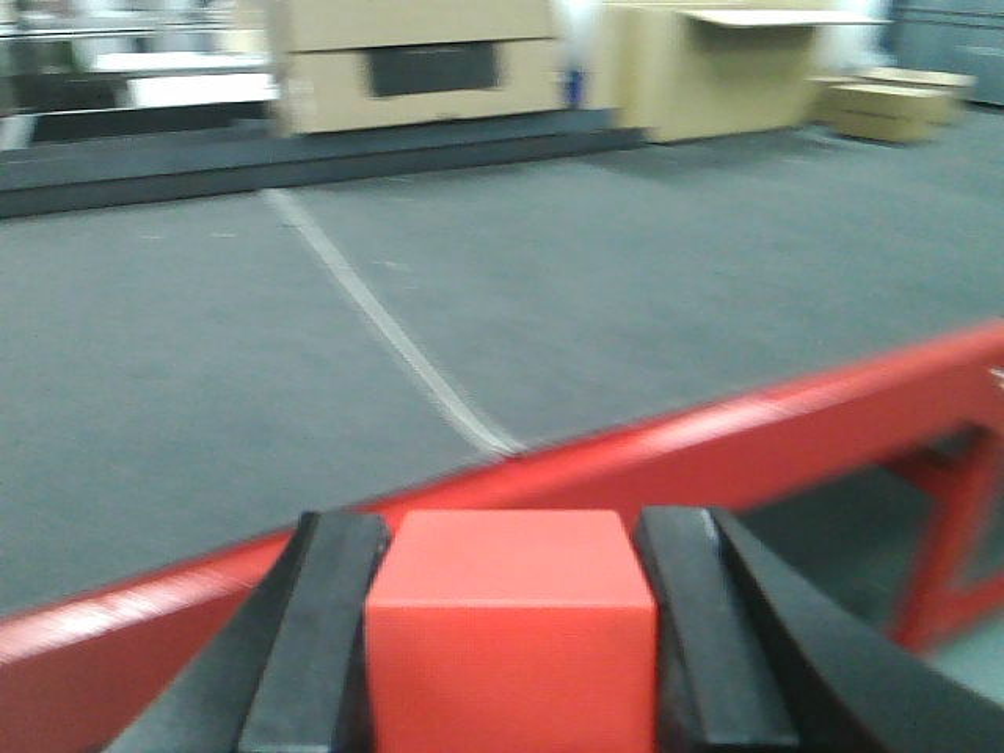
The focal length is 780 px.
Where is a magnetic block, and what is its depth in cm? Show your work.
Position in the image: (510, 620)
Endpoints: (366, 632), (654, 632)
Size in pixels = 654 - 366 = 288 px
Real size ≈ 3.4 cm
Depth = focal length × real size / size in pixels = 780 × 3.4 / 288 = 9.2 cm
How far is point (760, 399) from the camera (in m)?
0.681
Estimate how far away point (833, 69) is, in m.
1.721
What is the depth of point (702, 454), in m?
0.615
